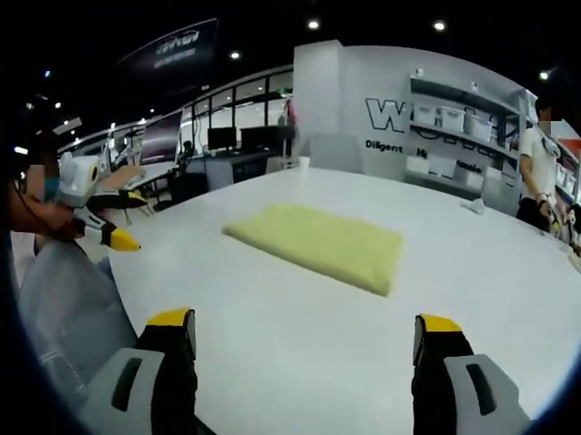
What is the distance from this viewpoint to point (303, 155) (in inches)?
101.41

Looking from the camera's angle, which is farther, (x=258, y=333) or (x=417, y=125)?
(x=417, y=125)

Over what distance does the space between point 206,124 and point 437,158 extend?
17.934 ft

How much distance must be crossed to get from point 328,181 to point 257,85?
12.796 ft

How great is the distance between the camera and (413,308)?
20.9cm

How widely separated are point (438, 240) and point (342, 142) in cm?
120.3

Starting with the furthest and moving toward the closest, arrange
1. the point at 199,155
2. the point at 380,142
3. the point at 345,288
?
the point at 199,155 → the point at 380,142 → the point at 345,288

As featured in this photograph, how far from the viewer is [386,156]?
7.646 ft

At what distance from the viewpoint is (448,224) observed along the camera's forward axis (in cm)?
45.6

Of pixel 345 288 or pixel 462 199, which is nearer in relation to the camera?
pixel 345 288

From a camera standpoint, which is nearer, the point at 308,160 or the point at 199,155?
the point at 308,160

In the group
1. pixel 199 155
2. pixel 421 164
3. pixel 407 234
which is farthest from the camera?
pixel 199 155

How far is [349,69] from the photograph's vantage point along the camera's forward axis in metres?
2.113

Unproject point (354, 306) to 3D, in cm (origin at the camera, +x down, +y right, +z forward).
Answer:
(11.8, 8.5, 22.7)

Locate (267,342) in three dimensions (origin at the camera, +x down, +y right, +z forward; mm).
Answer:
(139, -28, 182)

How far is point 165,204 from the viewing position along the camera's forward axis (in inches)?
114.32

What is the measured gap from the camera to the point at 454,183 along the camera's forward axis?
1509 millimetres

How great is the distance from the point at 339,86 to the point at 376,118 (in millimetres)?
685

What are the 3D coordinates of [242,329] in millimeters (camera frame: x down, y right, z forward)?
(133, -59, 197)

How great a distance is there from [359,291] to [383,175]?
2588 millimetres

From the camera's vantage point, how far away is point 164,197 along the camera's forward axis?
3.466 meters

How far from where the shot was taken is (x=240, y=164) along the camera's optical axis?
7.534 feet

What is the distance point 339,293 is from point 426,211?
0.517 metres
